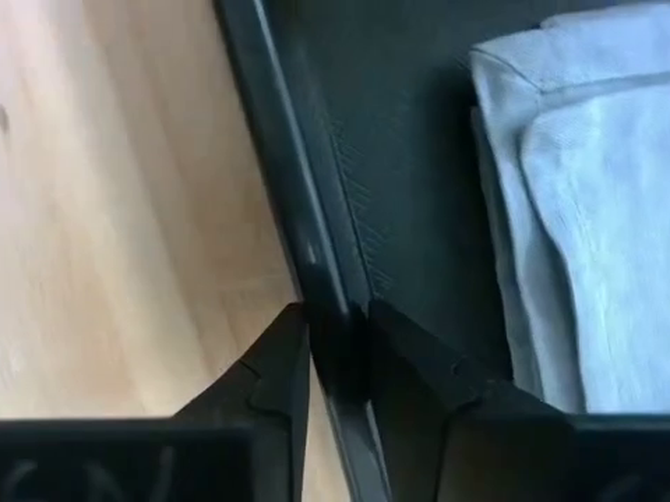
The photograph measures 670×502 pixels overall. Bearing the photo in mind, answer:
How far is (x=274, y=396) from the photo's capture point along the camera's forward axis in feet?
0.203

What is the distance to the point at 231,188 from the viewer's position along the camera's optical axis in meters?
0.117

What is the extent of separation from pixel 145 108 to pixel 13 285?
0.194 ft

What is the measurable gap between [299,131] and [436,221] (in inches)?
1.78

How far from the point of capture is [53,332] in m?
0.118

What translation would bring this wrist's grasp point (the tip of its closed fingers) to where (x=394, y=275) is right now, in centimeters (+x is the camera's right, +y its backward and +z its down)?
(1.3, -1.4, -1.2)

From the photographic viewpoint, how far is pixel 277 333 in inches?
3.33

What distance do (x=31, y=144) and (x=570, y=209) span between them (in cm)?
13.3

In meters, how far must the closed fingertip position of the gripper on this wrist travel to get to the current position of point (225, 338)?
0.036

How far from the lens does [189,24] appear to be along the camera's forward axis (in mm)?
109

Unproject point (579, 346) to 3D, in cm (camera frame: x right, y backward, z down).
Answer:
(5.9, -11.3, 2.3)

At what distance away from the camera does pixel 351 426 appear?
0.104m

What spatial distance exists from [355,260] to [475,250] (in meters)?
0.035

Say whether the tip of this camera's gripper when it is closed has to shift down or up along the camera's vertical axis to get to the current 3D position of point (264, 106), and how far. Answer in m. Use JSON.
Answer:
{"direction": "up", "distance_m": 0.051}

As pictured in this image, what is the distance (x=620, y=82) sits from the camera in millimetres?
115

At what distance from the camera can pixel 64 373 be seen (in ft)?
0.393

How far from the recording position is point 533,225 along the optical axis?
0.113 metres

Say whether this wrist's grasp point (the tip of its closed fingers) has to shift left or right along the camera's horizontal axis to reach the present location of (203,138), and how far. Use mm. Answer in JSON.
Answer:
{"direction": "left", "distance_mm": 36}

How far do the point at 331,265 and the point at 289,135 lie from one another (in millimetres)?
30

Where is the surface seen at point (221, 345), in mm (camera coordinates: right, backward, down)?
(-32, -124, 26)

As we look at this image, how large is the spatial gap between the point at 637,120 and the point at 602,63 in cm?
1.7

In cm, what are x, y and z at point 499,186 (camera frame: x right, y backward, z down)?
(4.1, -11.8, -1.7)
